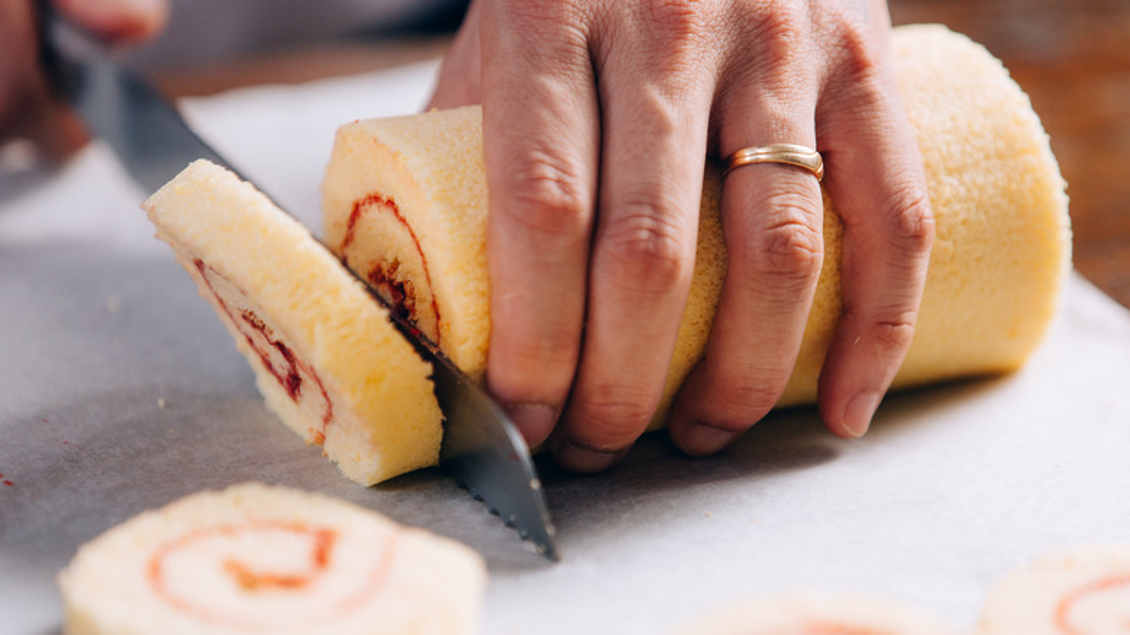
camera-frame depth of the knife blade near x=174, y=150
The depth is 0.406 metres.

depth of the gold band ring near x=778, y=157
The depth is 0.331 metres.

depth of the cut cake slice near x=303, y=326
The depth is 0.318 metres.

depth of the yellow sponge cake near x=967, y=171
The depth is 0.361 metres.

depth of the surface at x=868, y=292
The depth is 0.347 metres.

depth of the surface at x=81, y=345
The depth is 0.403 metres.

